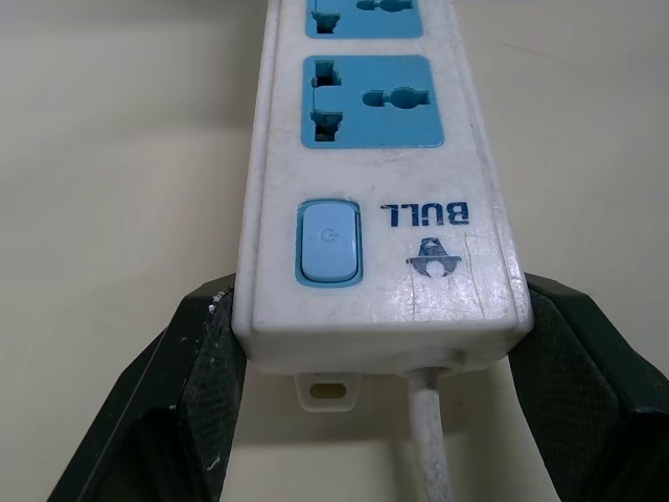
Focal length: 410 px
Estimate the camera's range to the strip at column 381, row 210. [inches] It's roughly 3.4 in from the lens.
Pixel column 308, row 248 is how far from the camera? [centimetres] Depth: 8.1 cm.
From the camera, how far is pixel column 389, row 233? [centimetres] Maybe 8.3 cm.
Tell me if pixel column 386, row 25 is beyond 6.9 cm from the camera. Yes
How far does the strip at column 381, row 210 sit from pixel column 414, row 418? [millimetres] The distance is about 44 mm.
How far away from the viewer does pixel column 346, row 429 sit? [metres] Roughly 0.097 m from the viewpoint.
